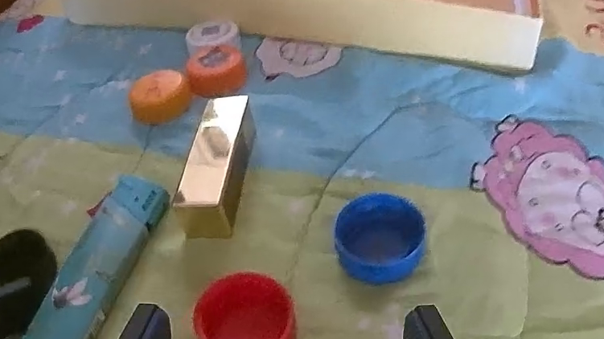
Along the camera's viewing axis, the blue cap near column 378, row 228 is 0.169 metres out.
Side to side, the width of the blue cap near column 378, row 228 is about 0.030 metres.
The distance of the blue cap near column 378, row 228 from the gold bar box near column 208, row 195 is about 0.059 metres.
The distance between the camera and the gold bar box near column 208, row 195 comes out to 0.169 metres.
